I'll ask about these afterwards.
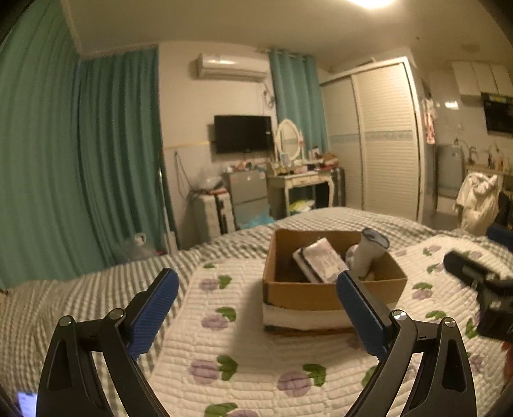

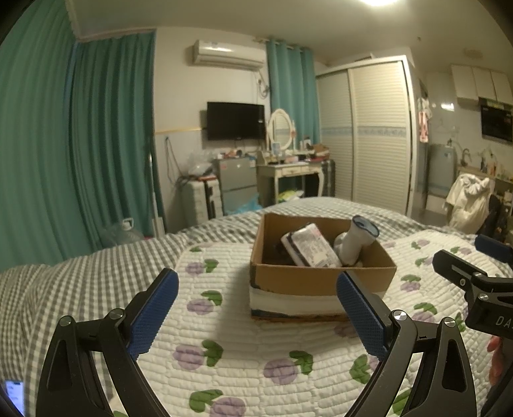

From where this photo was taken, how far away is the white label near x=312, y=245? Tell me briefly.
0.349 m, roughly.

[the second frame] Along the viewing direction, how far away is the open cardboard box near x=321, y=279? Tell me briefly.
0.247 m.

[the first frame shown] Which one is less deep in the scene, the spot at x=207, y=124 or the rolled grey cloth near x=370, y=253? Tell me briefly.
Should be the rolled grey cloth near x=370, y=253.

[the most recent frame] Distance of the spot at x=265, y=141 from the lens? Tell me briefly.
Depth: 2.420 m.

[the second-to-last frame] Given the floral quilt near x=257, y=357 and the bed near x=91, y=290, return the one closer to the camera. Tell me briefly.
Should be the floral quilt.

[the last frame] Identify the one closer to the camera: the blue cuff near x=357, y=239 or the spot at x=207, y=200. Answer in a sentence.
The blue cuff near x=357, y=239 sits closer.

